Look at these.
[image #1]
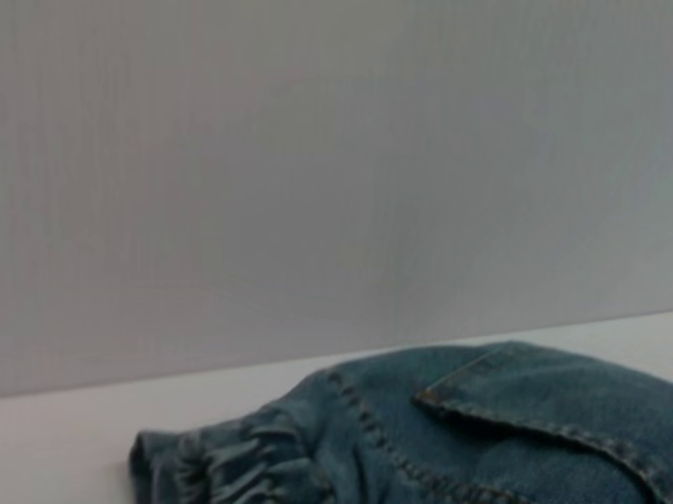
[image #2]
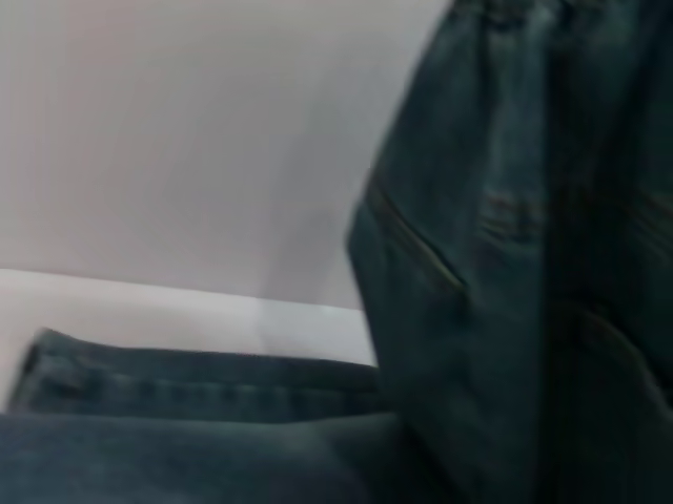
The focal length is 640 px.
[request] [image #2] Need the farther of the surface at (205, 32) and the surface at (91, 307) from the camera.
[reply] I think the surface at (91, 307).
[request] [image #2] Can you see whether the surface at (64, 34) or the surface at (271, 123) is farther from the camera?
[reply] Probably the surface at (271, 123).
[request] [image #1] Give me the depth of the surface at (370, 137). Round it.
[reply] Somewhere near 34 centimeters.
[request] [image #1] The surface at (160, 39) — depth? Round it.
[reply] Its depth is about 28 centimeters.
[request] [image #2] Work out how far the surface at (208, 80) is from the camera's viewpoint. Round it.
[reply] I'd estimate 28 centimeters.
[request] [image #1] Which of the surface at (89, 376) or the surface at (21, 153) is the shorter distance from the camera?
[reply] The surface at (21, 153), it seems.
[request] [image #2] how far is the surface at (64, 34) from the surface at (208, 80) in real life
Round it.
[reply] I get 6 centimeters.
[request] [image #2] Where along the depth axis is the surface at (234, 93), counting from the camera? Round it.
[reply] Roughly 29 centimeters.
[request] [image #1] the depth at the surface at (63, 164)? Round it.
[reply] The camera is 29 centimeters from the surface at (63, 164).
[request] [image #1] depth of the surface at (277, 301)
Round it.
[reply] 36 centimeters.
